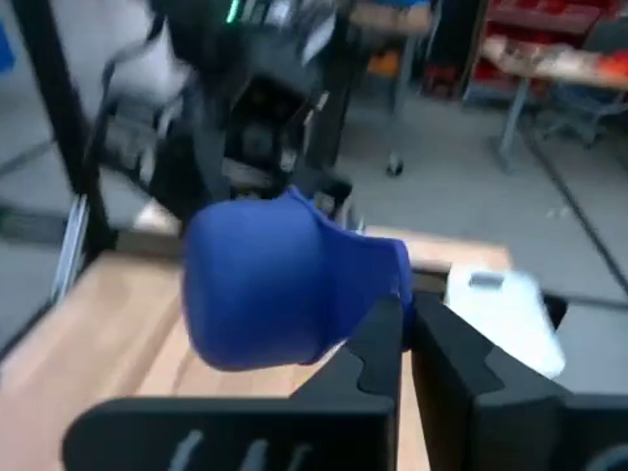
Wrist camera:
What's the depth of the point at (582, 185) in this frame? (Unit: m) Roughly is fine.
3.0 m.
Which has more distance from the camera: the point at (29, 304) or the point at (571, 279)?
The point at (571, 279).
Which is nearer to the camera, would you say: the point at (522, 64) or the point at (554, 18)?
The point at (522, 64).
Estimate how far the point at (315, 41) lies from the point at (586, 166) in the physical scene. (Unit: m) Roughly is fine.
3.6 m.
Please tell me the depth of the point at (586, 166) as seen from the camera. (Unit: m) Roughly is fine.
3.3 m.
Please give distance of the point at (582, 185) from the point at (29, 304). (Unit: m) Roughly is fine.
3.4 m.
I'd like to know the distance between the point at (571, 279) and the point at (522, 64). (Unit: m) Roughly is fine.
1.5 m.
